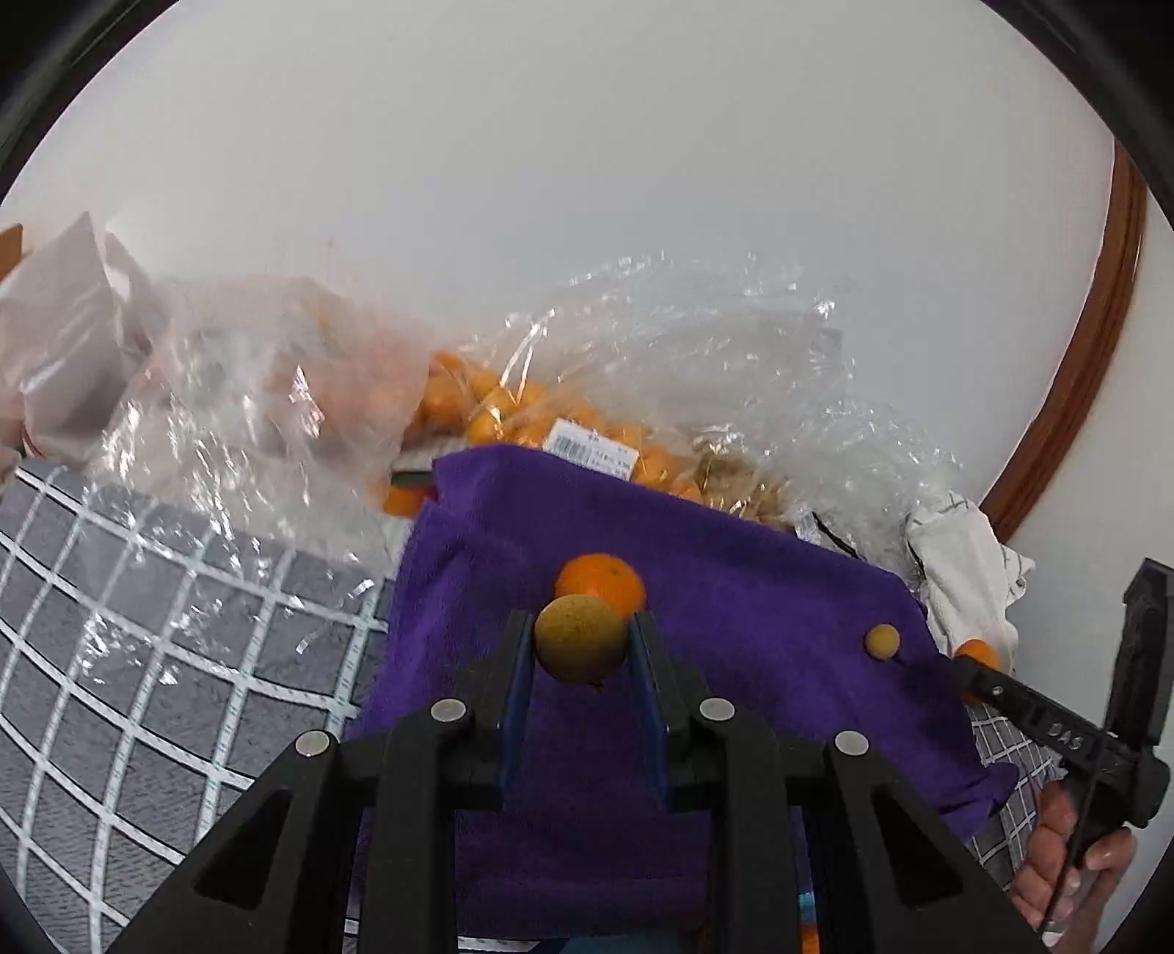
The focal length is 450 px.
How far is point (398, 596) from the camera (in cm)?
15.3
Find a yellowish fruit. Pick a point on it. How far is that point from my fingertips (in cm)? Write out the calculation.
Where the fingertips would meet: pixel (579, 627), depth: about 13.1 cm
Yellowish fruit: pixel (580, 637), depth: about 10.8 cm
Forward = object depth - fingertip depth = 10.8 - 13.1 = -2.3 cm
Right of the fingertips: about 0.0 cm
Down from the fingertips: about -0.4 cm
Distance = sqrt(forward^2 + right^2 + down^2) = sqrt((-2.3)^2 + 0.0^2 + (-0.4)^2) = 2.3 cm
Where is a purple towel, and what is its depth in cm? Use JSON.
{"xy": [772, 614], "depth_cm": 25.9}
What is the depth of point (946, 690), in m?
0.217
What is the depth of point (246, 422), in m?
0.170
